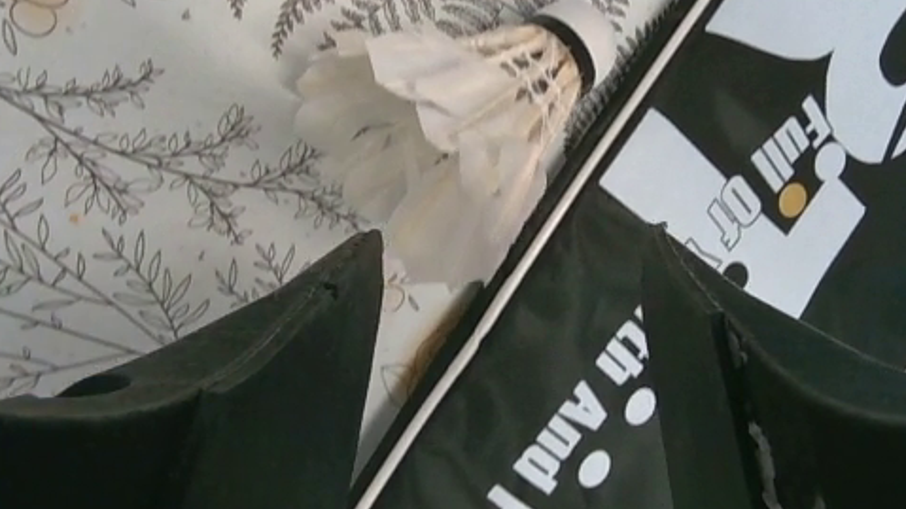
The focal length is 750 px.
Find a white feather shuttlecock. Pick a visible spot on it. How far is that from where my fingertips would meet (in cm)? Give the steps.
Where the fingertips would meet: at (510, 249), depth ≈ 14.9 cm
White feather shuttlecock: at (437, 127), depth ≈ 15.0 cm
Ahead = object depth - fingertip depth = 15.0 - 14.9 = 0.1 cm
Right of the fingertips ≈ -1.5 cm
Down from the fingertips ≈ -2.4 cm
Total distance = sqrt(ahead^2 + right^2 + down^2) = sqrt(0.1^2 + (-1.5)^2 + (-2.4)^2) = 2.8 cm
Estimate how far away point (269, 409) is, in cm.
8.2
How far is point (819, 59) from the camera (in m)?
0.244
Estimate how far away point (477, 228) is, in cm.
15.7
